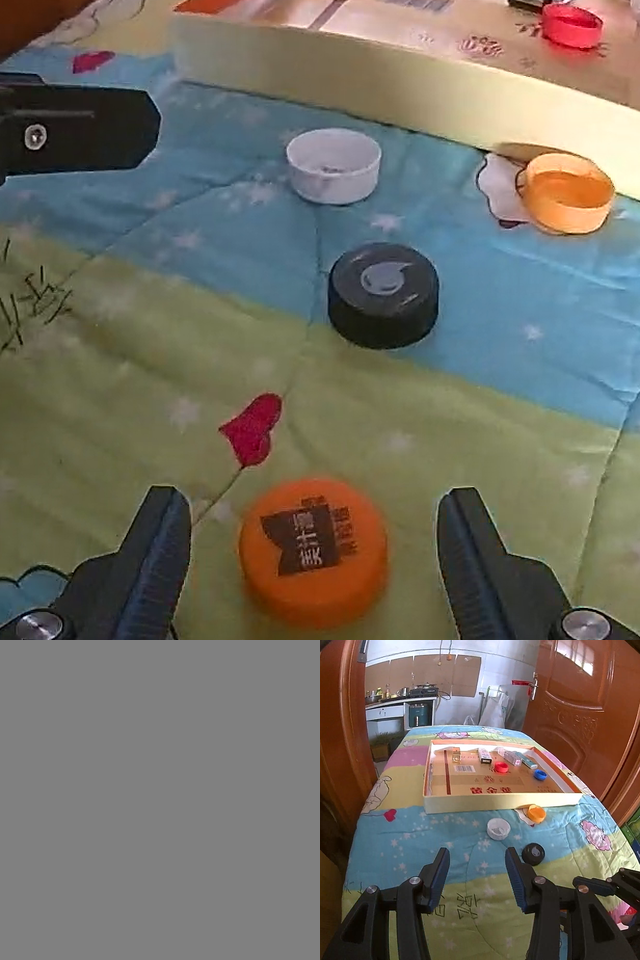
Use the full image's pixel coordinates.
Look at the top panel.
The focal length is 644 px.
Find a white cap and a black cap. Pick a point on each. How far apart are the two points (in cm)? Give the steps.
White cap: pixel (333, 163), depth ≈ 20.2 cm
Black cap: pixel (383, 293), depth ≈ 16.3 cm
Gap across the image ≈ 4.6 cm
Depth gap = 20.2 - 16.3 = 3.9 cm
Straight-line distance = √(gap across the image² + depth gap²) = √(4.6² + 3.9²) = 6.0 cm
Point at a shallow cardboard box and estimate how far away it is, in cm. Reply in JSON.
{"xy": [435, 83], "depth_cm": 21.1}
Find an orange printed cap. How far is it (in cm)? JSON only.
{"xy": [313, 551], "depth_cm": 12.0}
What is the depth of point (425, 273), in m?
0.167
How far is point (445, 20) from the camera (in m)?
0.283
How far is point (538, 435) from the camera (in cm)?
14.7
